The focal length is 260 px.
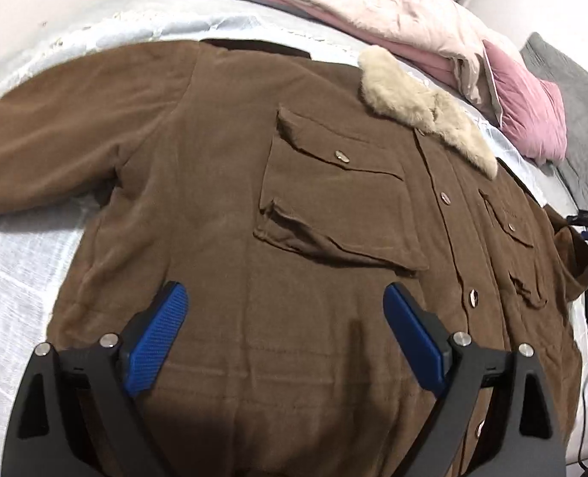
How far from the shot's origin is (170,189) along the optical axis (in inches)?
5.29

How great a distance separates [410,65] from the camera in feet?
1.820

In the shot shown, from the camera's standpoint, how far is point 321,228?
165mm

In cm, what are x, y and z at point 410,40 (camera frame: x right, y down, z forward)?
(31.3, -51.0, 49.2)

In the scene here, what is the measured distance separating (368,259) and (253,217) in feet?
0.253

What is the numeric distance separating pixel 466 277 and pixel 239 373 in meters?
0.189

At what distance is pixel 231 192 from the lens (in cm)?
15.6

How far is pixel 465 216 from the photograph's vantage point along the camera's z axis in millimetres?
225

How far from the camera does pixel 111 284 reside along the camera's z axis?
103 mm

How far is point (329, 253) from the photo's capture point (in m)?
0.156

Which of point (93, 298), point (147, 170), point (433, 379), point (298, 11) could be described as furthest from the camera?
point (298, 11)

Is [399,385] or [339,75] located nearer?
[399,385]

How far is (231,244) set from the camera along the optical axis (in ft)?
0.463

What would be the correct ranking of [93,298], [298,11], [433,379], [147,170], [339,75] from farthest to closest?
[298,11] > [339,75] > [147,170] > [93,298] > [433,379]

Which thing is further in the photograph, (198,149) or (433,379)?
(198,149)

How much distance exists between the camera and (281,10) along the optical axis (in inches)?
20.21

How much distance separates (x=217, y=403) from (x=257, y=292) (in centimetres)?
6.0

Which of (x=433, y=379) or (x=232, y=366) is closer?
(x=433, y=379)

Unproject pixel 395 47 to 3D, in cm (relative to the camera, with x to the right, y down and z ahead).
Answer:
(27.9, -50.2, 52.4)

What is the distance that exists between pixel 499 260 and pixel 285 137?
24.4cm

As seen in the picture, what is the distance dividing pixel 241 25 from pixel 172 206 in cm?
39.9

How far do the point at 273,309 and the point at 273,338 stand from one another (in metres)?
0.015

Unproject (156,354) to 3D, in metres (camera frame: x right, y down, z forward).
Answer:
(-0.047, 0.041, 0.075)
